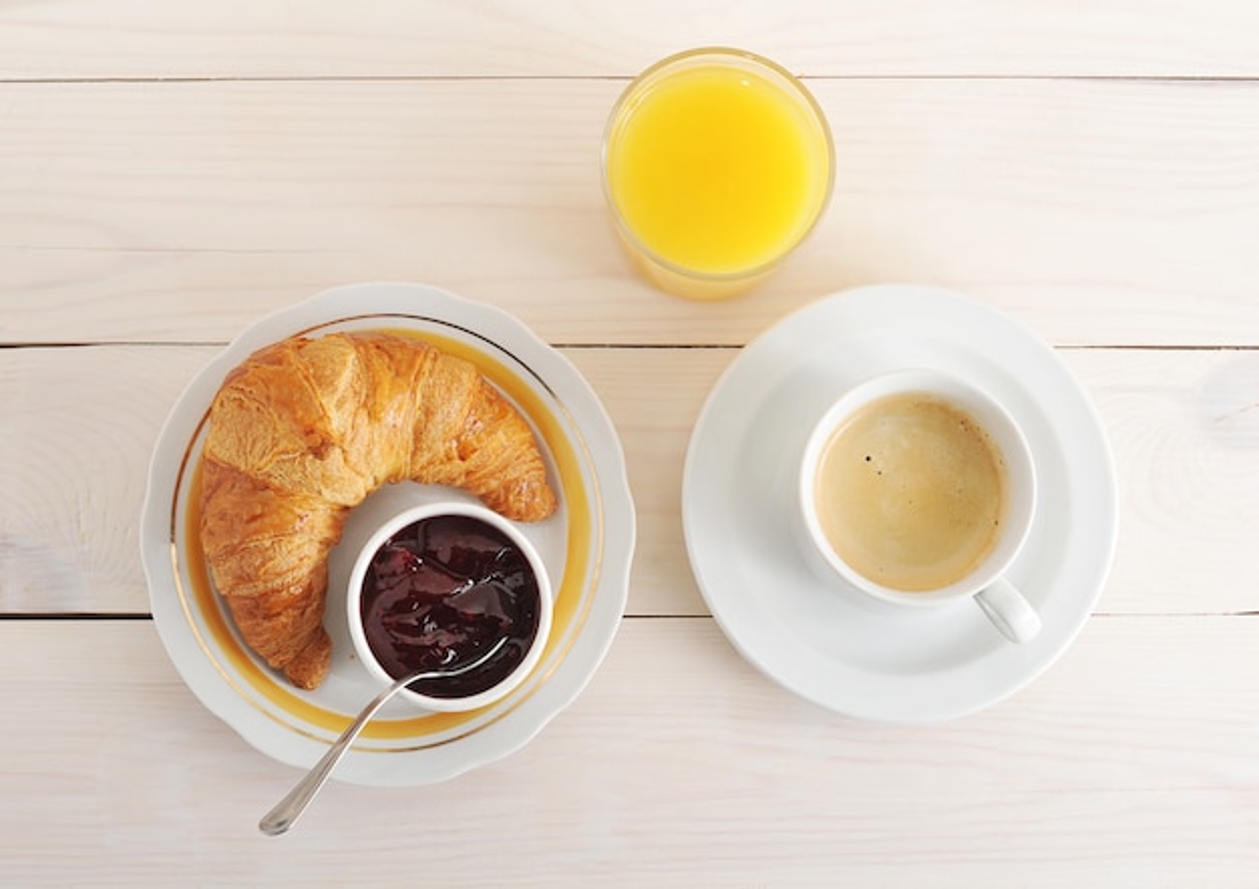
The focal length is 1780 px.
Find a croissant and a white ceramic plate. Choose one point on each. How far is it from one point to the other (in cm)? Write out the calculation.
Croissant: at (334, 463), depth: about 60.5 cm
White ceramic plate: at (346, 686), depth: about 65.1 cm
Offset across the image: about 8.2 cm
Depth offset = 65.1 - 60.5 = 4.6 cm
Distance = sqrt(offset across the image^2 + depth offset^2) = sqrt(8.2^2 + 4.6^2) = 9.4 cm
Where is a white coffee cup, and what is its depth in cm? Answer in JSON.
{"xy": [920, 495], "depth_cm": 63.8}
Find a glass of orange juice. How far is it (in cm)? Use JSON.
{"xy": [714, 169], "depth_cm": 65.3}
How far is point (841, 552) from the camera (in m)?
0.64
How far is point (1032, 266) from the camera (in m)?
0.69
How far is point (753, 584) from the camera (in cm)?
65.1
